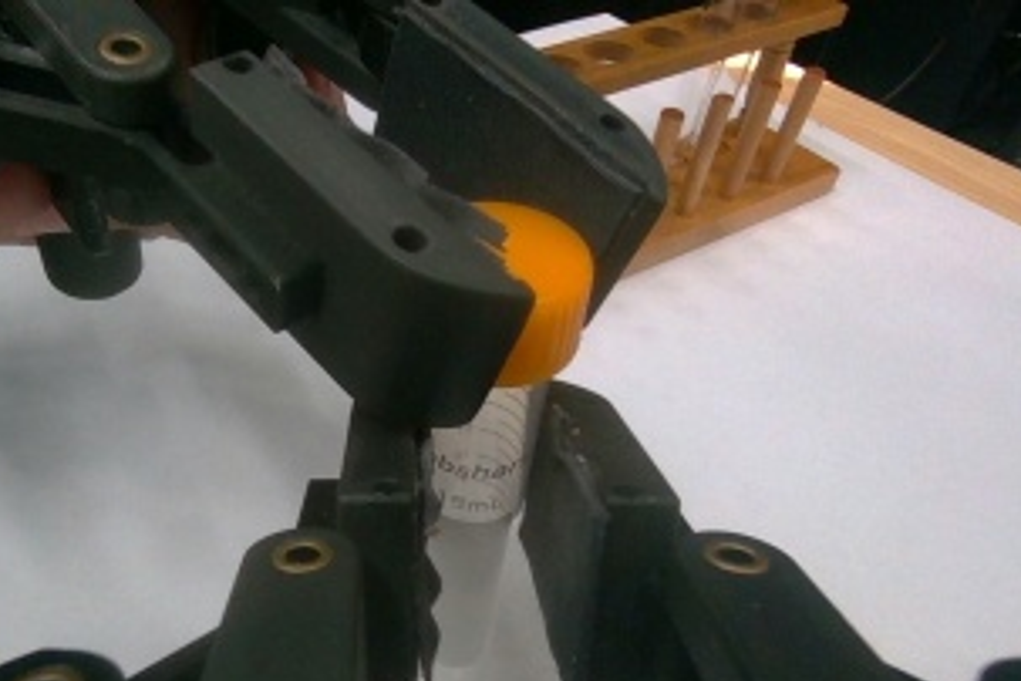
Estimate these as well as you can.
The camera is 21.7 cm above the table.
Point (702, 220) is 1.6 cm above the table.
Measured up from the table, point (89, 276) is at 10.4 cm.
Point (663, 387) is 0.0 cm above the table.
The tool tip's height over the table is 12.9 cm.
